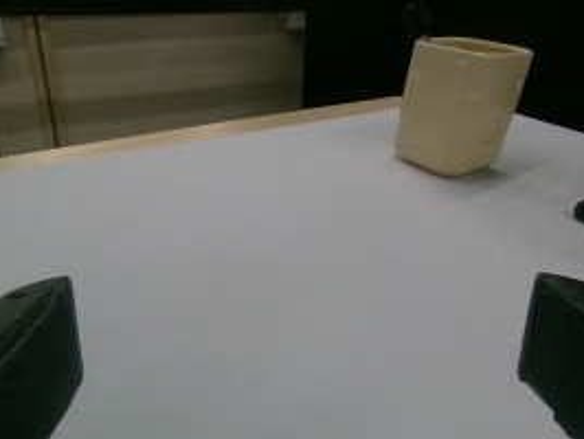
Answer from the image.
Can u tell how long the cup @ <459, 104> is
A) 0.137m B) 0.254m
Answer: A
Is the breadth of the cup @ <459, 104> smaller than 0.23m?
A) Yes B) No
Answer: A
